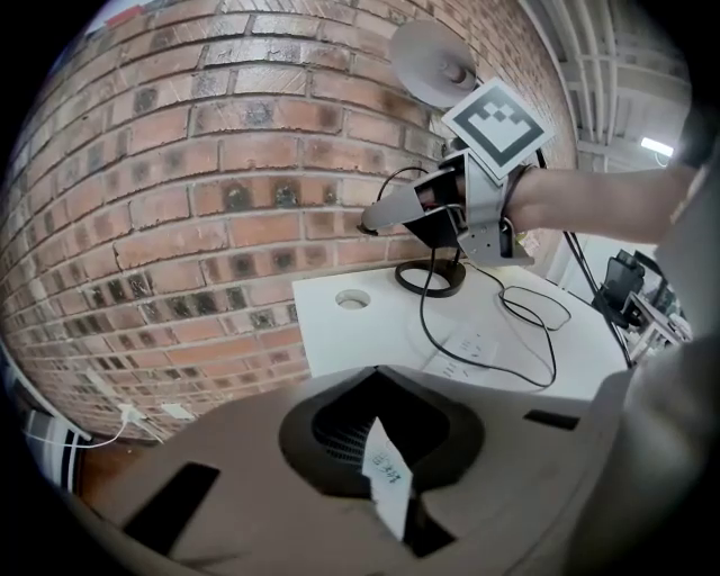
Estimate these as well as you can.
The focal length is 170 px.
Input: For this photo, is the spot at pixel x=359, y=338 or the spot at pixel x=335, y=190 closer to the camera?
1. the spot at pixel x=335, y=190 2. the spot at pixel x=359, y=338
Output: 2
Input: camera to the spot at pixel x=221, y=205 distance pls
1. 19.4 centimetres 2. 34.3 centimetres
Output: 1
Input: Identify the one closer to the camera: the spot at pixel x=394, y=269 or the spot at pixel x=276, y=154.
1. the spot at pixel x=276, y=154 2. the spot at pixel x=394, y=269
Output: 1
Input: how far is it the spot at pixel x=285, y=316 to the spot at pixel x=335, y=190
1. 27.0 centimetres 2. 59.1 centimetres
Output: 1
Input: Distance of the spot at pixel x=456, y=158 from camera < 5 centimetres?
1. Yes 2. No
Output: 2
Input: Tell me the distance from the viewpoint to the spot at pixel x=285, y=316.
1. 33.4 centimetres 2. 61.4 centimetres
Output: 1
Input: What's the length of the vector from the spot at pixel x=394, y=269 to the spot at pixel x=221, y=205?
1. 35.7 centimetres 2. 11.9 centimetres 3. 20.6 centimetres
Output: 1
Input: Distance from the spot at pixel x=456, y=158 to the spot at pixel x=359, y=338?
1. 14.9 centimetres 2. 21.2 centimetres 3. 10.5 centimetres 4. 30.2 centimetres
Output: 2
